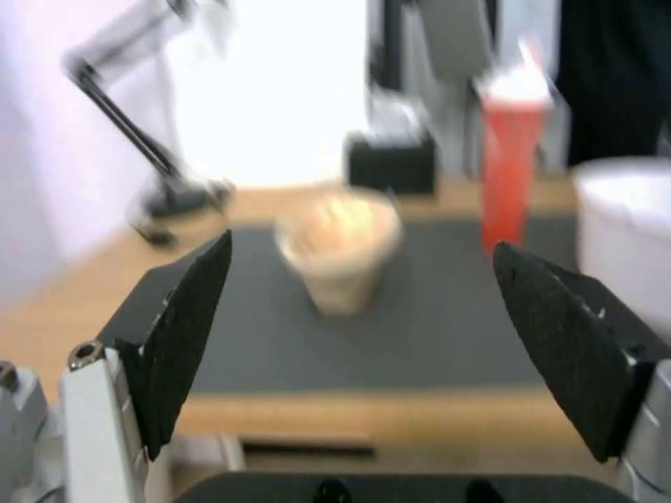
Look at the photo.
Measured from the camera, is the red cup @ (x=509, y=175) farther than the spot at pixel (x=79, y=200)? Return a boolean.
false
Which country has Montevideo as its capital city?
Uruguay
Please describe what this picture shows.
The picture shows a blurred view between two black gripper fingers of a table with a dark mat, on which several containers and other objects stand.
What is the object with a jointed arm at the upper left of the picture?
A black desk lamp
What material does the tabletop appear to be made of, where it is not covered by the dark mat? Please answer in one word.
Wood
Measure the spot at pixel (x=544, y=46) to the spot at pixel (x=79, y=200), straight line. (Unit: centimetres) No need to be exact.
295 centimetres
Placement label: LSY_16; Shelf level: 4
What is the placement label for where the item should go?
The placement label is LSY_16.
